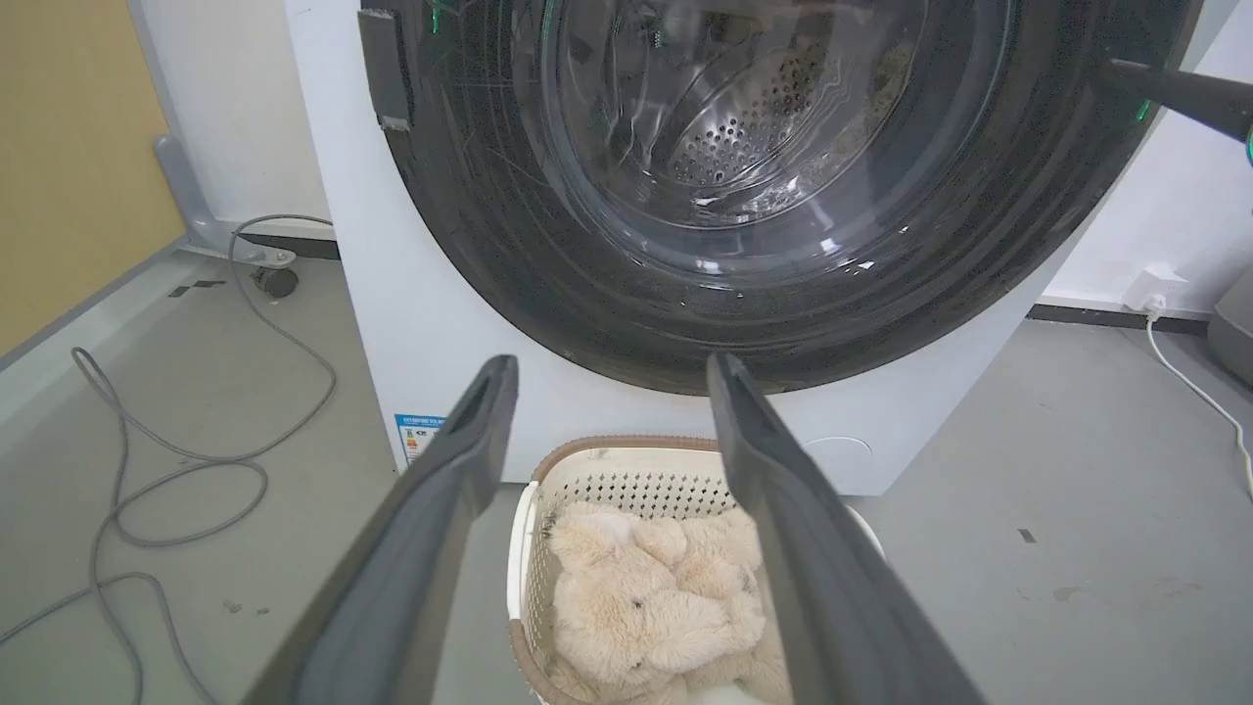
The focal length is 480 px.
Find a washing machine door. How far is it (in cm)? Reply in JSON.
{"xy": [470, 235], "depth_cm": 33.8}
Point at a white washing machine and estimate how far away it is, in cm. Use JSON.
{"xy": [411, 323], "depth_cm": 42.2}
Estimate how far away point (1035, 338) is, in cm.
103.9
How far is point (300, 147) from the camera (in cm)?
83.9
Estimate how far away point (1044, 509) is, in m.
0.679
